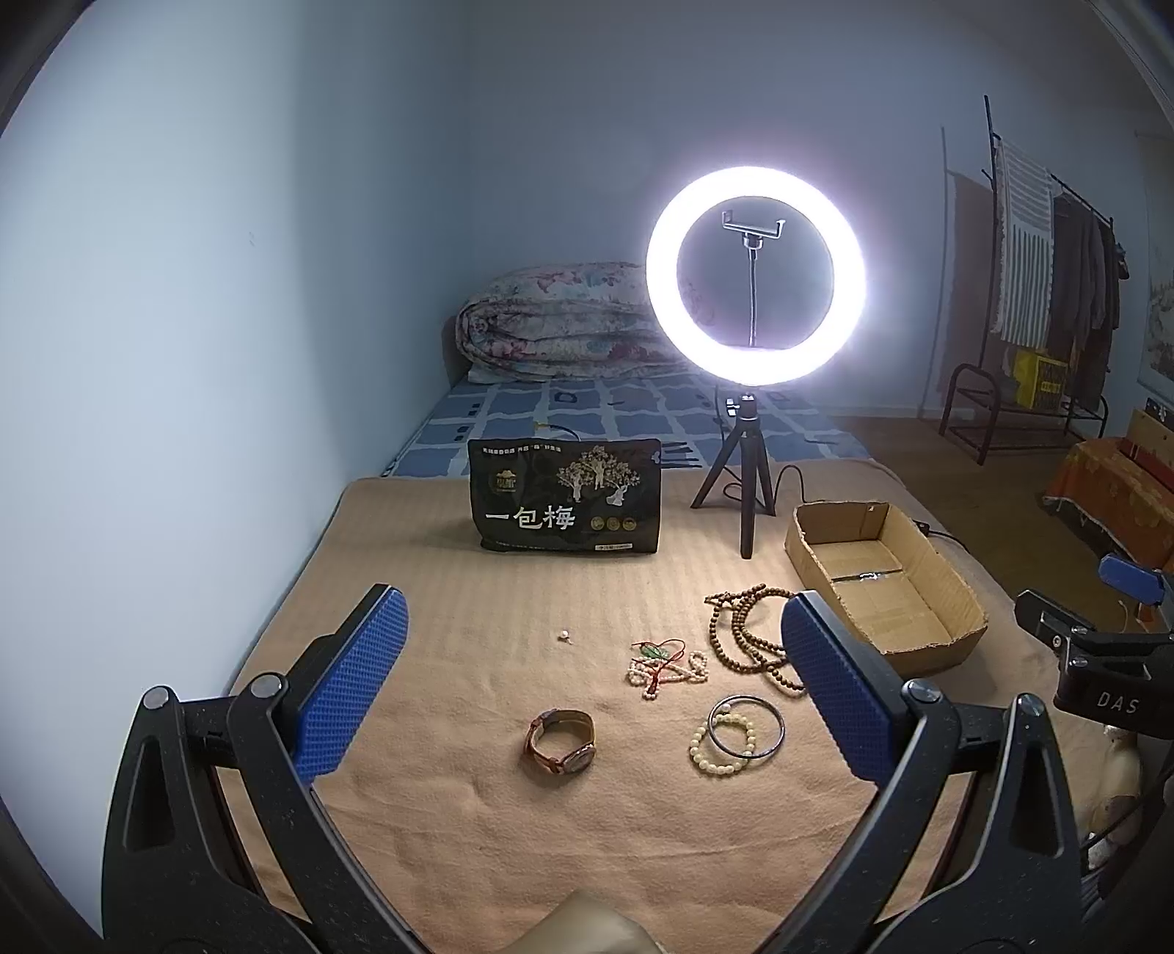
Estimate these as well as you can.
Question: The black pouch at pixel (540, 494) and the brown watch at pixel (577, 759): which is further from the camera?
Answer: Farther: the black pouch

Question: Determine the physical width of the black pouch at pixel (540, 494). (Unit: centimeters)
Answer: 13.9 centimeters

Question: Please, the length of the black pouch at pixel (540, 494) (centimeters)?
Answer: It measures roughly 23.4 centimeters.

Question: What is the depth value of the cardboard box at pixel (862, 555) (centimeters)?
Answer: That's 51.9 centimeters.

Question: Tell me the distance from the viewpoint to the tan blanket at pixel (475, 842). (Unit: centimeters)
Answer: The tan blanket at pixel (475, 842) sits about 24.1 centimeters away.

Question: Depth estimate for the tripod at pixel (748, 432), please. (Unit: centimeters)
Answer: Depth: 54.9 centimeters.

